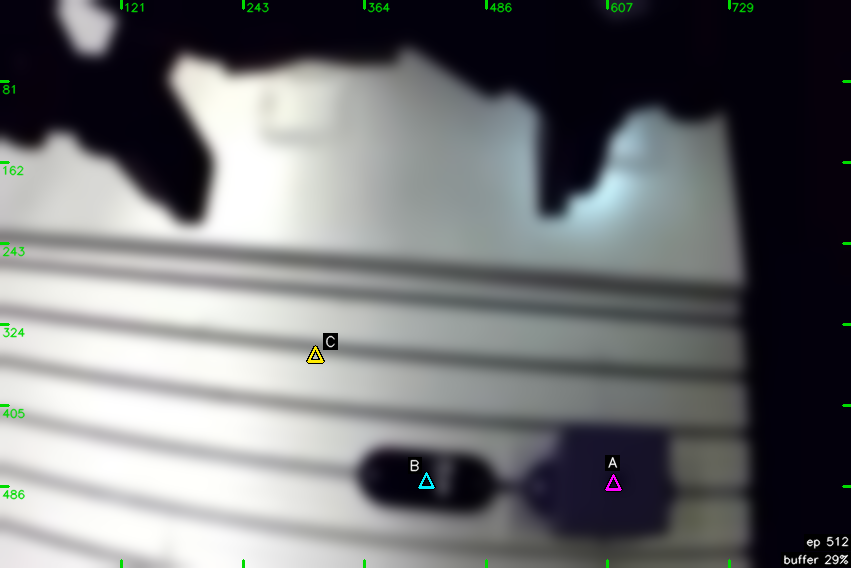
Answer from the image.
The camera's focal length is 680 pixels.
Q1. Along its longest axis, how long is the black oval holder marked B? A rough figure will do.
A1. About 111 millimetres.

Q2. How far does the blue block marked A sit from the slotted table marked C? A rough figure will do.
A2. About 258 millimetres.

